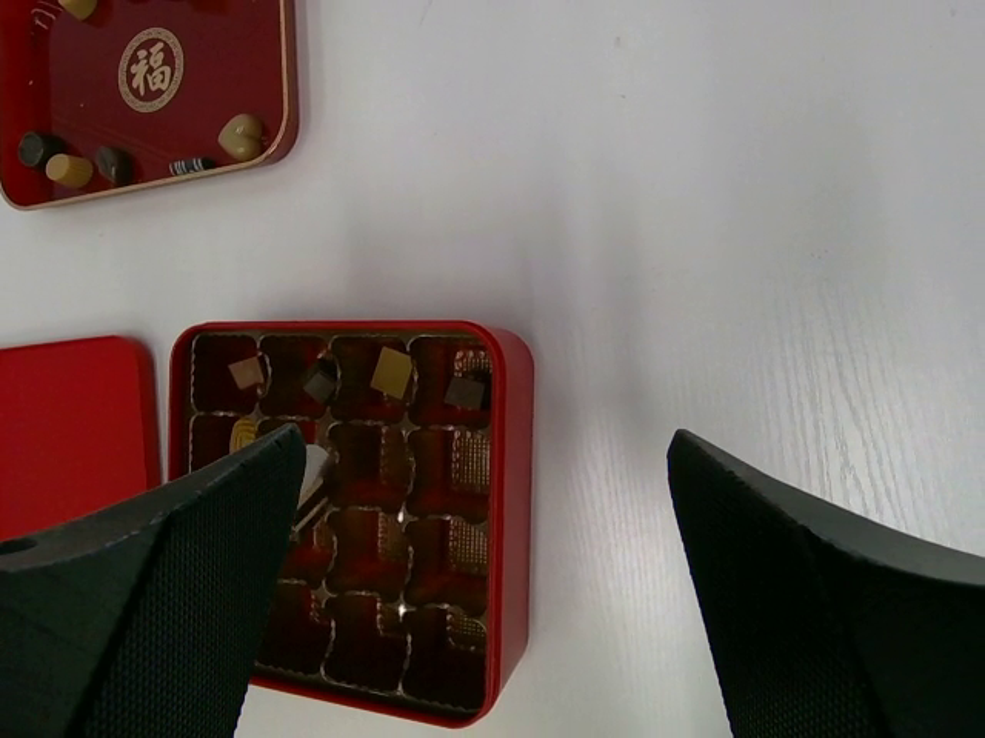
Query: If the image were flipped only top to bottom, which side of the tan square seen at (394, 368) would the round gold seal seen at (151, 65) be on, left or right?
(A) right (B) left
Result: (B)
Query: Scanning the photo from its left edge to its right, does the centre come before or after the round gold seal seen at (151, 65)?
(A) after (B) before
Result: (A)
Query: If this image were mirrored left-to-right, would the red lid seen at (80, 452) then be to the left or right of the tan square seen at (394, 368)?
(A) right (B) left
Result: (A)
